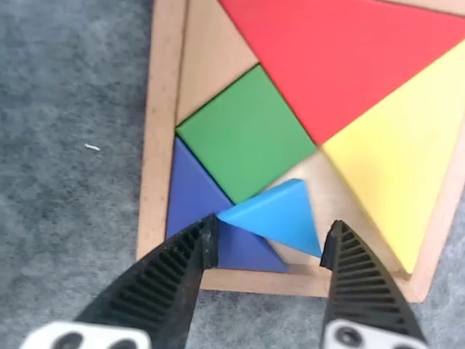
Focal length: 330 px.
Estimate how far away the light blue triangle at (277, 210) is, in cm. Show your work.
True size: about 2.3 cm
Opposite edges: (267, 238), (289, 180)
Apparent size = sqrt((289 - 267)^2 + (238 - 180)^2) = 62 px
Distance from the camera = focal length * true size / apparent size = 330 * 2.3 / 62 = 12.2 cm
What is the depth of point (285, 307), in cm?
14.4
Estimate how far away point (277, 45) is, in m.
0.109
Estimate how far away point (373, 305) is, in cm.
8.3
